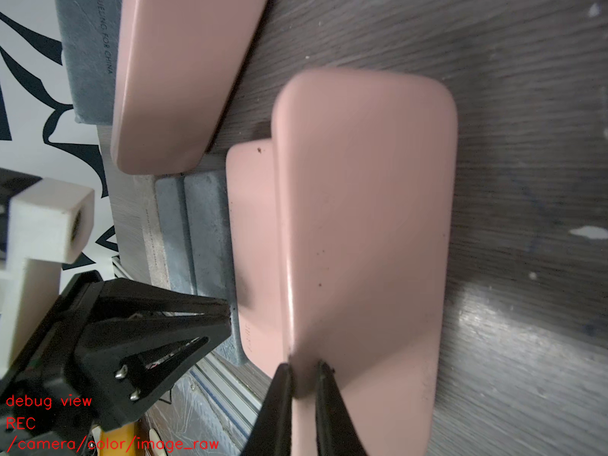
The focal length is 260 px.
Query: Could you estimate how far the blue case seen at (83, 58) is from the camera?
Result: About 25.0 centimeters.
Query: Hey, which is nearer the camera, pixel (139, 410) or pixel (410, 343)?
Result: Pixel (410, 343).
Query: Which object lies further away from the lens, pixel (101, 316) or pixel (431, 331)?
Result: Pixel (101, 316).
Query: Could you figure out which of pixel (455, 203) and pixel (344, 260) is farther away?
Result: Pixel (455, 203).
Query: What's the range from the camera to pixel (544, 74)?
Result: About 9.0 centimeters.
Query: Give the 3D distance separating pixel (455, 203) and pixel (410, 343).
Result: About 6.3 centimeters.
